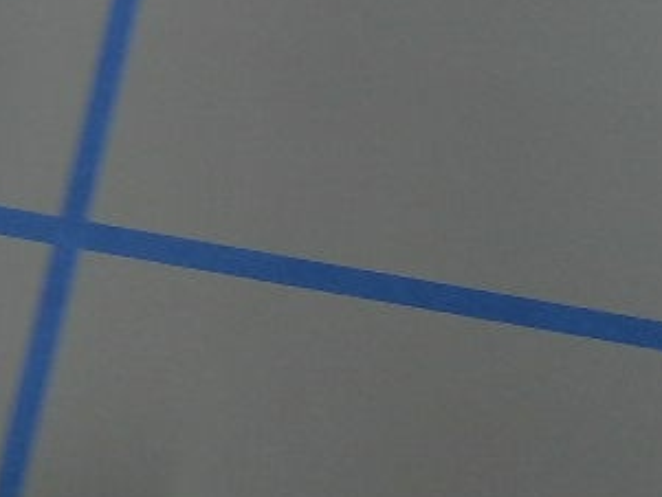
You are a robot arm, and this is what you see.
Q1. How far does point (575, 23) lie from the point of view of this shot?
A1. 370 millimeters

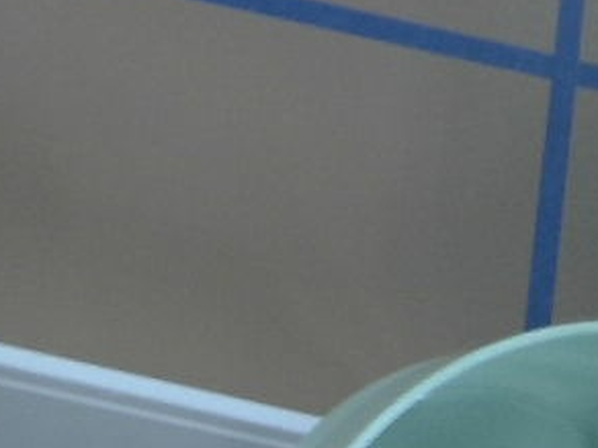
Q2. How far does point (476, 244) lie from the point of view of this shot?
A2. 363 millimeters

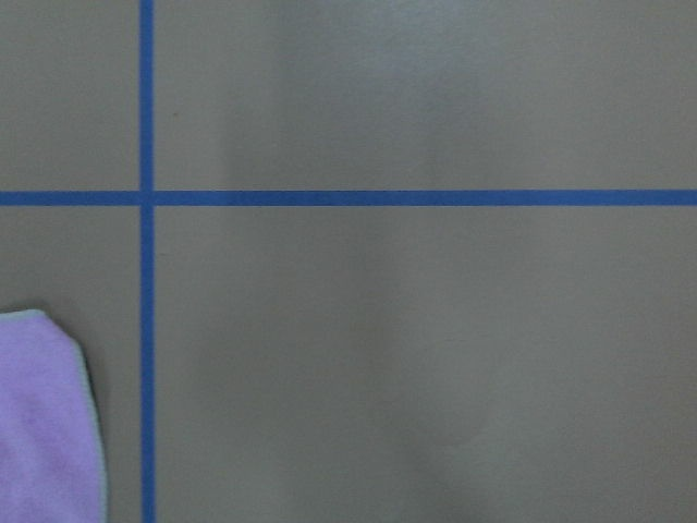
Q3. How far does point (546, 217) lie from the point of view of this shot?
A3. 321 millimeters

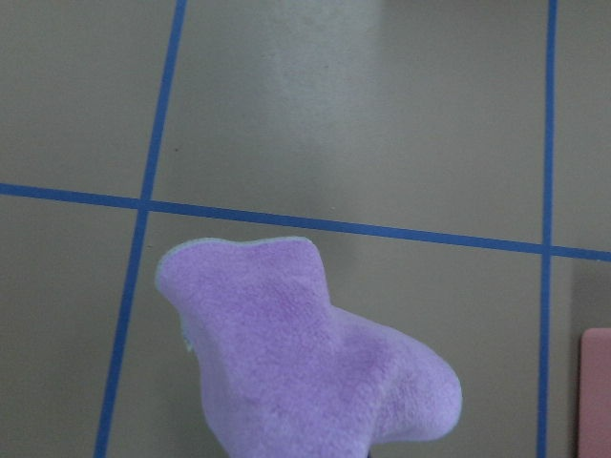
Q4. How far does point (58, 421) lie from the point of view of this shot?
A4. 380 millimeters

